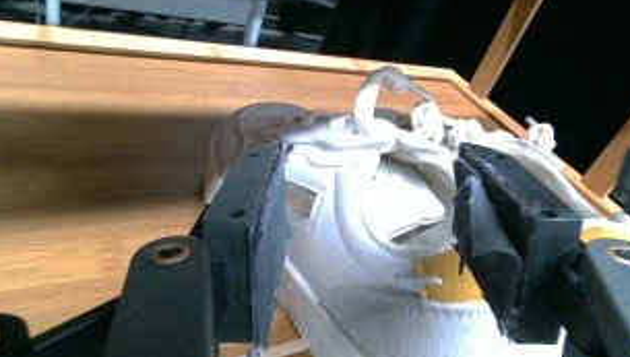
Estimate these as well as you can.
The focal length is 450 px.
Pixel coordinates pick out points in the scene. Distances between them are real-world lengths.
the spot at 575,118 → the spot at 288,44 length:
151.9 cm
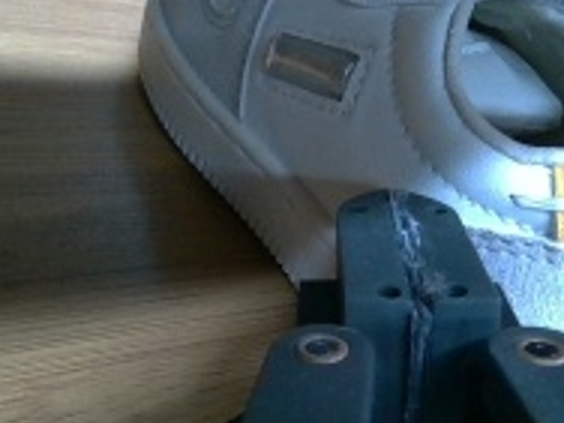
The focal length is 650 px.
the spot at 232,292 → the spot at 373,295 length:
5.9 cm
